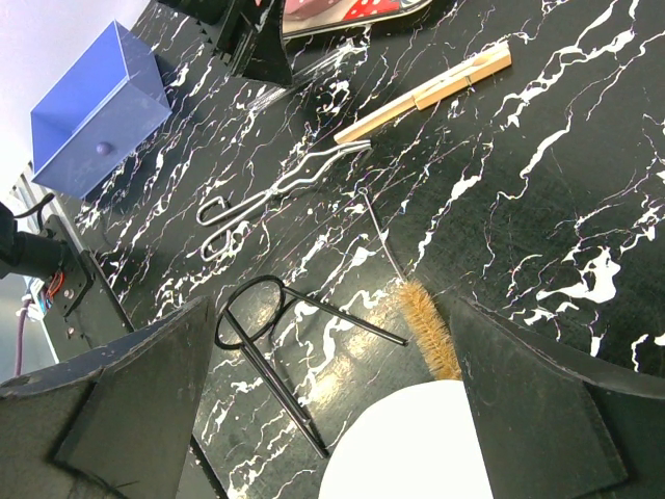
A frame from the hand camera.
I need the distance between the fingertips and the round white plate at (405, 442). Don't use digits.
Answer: One hundred eighty-five millimetres
